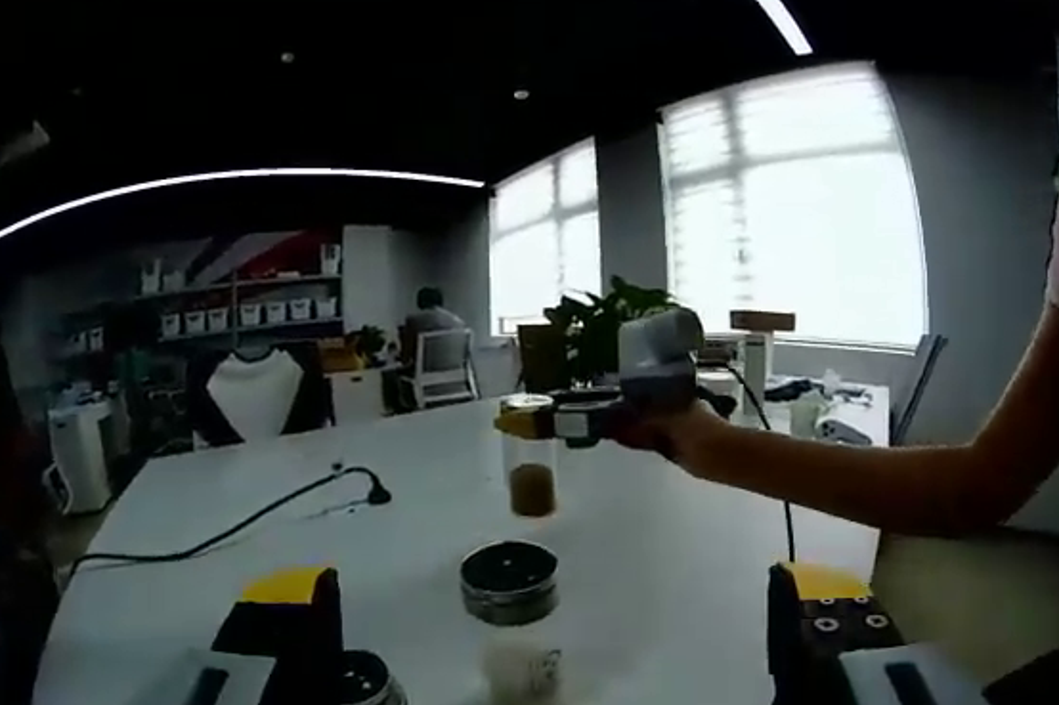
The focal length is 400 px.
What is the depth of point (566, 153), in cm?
324.7
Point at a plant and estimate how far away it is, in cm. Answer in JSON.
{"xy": [589, 321], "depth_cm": 98.5}
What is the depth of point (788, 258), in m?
2.00
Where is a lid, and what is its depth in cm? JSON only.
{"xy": [364, 671], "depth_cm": 14.7}
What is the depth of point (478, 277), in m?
4.51
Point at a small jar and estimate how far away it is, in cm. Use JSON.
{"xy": [509, 579], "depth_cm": 18.8}
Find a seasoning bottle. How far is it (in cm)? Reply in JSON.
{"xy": [530, 457], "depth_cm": 38.9}
